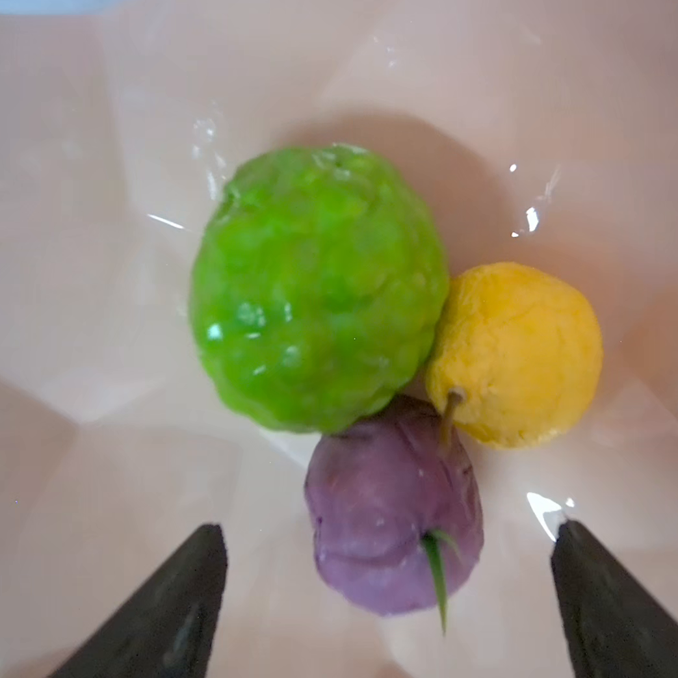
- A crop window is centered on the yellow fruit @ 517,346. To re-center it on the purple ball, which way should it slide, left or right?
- Left
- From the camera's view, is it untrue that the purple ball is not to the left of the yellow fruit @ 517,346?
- Yes
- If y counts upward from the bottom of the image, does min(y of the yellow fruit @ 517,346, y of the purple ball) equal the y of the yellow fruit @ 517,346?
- No
